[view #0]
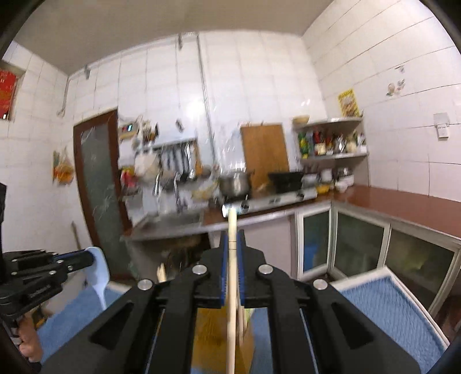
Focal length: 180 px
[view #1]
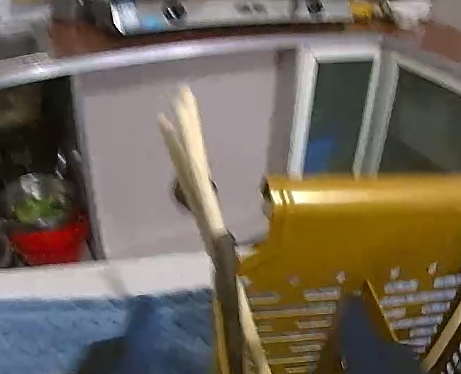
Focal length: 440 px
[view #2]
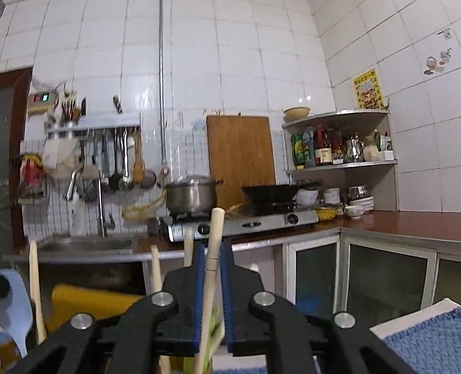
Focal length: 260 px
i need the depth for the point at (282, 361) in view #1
22 cm
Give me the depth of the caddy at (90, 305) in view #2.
16 cm
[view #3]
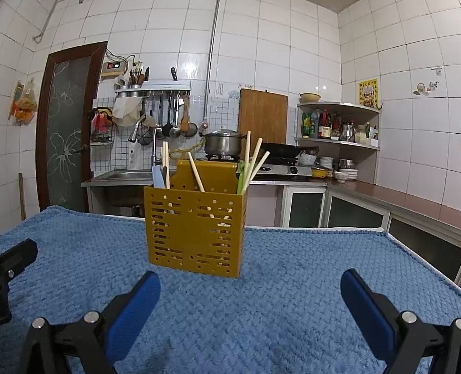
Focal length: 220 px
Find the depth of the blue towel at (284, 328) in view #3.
20 cm
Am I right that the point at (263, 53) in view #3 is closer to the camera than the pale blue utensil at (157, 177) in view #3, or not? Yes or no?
no
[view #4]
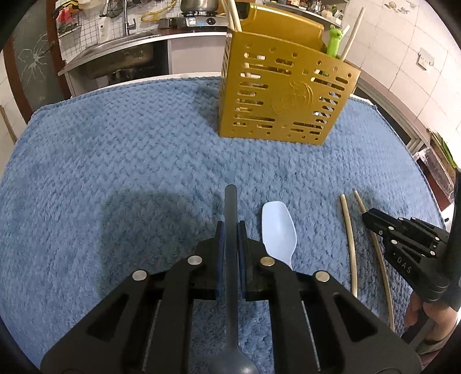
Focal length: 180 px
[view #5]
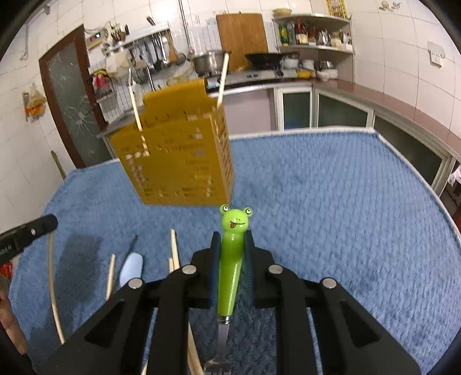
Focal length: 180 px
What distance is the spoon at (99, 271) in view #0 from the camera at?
15 cm
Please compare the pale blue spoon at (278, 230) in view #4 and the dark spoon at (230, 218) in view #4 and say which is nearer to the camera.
the dark spoon
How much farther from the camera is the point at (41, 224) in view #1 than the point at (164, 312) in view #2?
100 cm
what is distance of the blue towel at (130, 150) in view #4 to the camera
18 cm
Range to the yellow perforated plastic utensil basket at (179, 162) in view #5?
21 cm
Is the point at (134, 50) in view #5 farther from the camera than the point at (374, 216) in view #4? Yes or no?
yes
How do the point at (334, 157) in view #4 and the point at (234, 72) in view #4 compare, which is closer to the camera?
the point at (234, 72) in view #4
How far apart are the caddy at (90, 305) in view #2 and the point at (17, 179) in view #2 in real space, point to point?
162 cm
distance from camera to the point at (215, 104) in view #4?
25 cm
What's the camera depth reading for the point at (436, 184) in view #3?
98 cm
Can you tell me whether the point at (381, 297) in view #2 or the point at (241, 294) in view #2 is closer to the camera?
the point at (241, 294) in view #2
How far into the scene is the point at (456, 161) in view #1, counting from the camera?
112 cm
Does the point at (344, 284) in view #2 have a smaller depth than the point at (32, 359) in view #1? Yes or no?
no
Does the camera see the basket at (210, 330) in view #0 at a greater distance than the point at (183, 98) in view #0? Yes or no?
no
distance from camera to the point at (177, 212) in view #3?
31 cm
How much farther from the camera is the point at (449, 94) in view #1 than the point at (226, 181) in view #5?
84 cm
